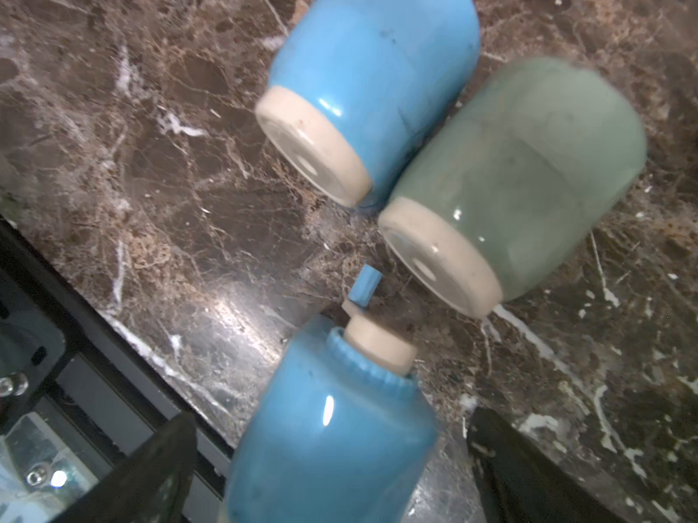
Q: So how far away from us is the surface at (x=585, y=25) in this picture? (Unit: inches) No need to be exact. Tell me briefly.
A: The surface at (x=585, y=25) is at a depth of 7 in.
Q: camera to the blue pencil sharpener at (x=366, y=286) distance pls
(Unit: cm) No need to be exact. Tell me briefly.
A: The estimated depth of the blue pencil sharpener at (x=366, y=286) from the camera is 15 cm.
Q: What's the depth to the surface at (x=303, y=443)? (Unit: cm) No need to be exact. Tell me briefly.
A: The surface at (x=303, y=443) is at a depth of 8 cm.
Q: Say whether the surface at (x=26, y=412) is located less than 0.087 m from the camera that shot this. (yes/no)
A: No.
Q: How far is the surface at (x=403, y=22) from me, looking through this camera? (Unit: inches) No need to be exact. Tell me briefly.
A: The surface at (x=403, y=22) sits 3 in from the camera.
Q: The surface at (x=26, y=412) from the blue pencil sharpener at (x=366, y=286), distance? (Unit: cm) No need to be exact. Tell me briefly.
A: Between the surface at (x=26, y=412) and the blue pencil sharpener at (x=366, y=286), the distance is 20 cm.
